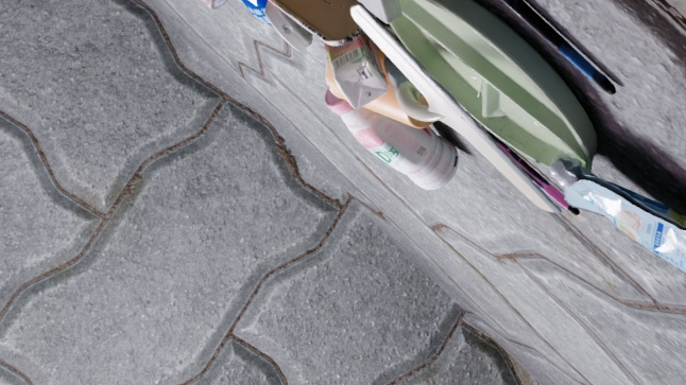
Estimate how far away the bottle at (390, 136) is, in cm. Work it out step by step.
Edges: (327, 91), (453, 176)
Actual size ≈ 18.2 cm
Size in the image = √((453 − 327)² + (176 − 91)²) = 152 px
Focal length ≈ 970 px
Distance = focal length × actual size / size in the image = 970 × 18.2 / 152 = 116.1 cm
